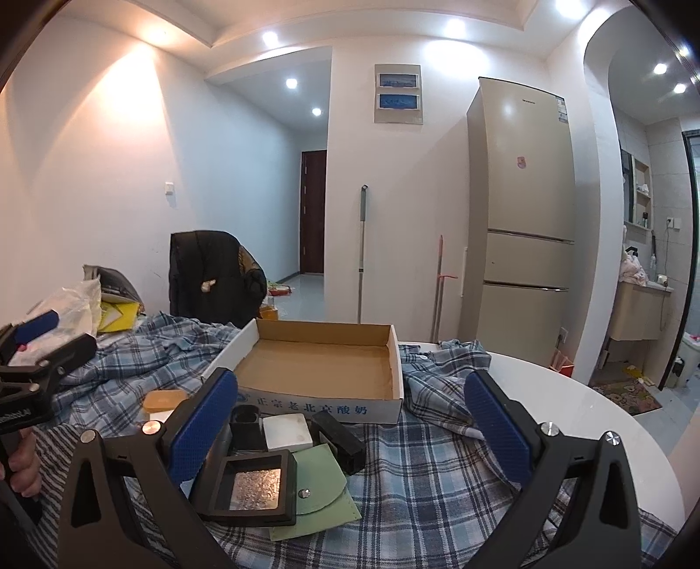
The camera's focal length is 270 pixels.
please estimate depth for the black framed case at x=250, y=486 The depth is 0.17 metres.
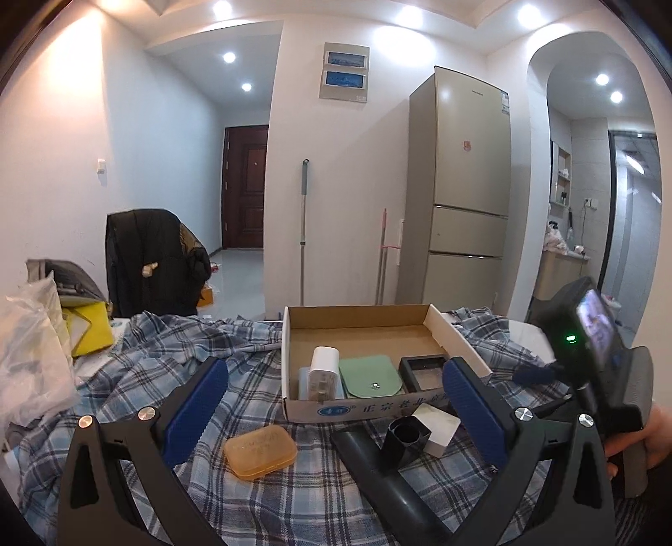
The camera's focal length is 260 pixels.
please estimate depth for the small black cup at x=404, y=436 The depth is 0.19 metres.
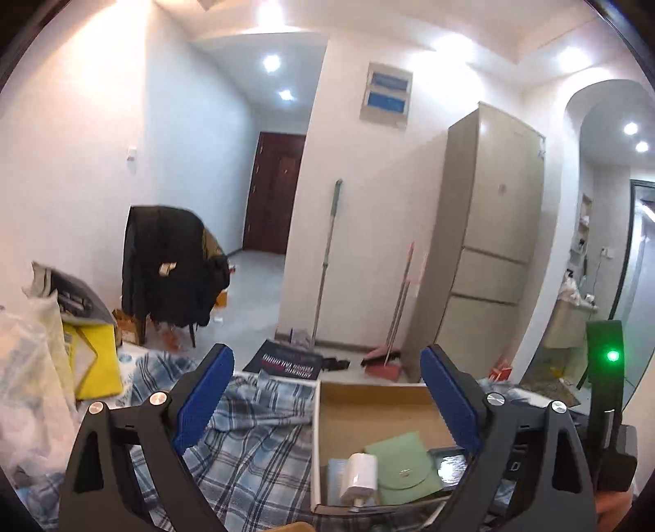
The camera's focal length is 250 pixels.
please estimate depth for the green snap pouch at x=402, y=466 The depth is 0.23 metres.
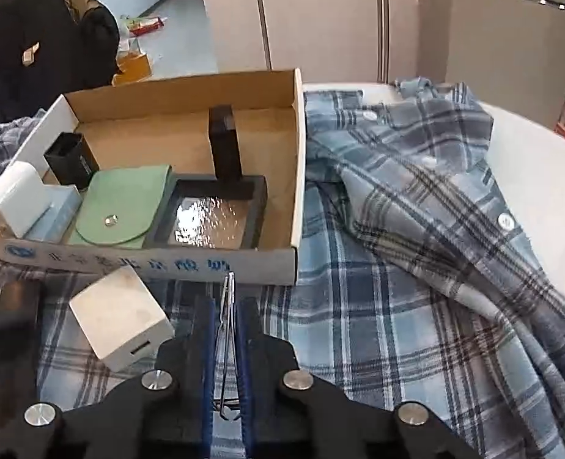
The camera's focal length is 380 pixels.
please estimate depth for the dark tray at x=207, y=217 The depth is 0.25 metres.
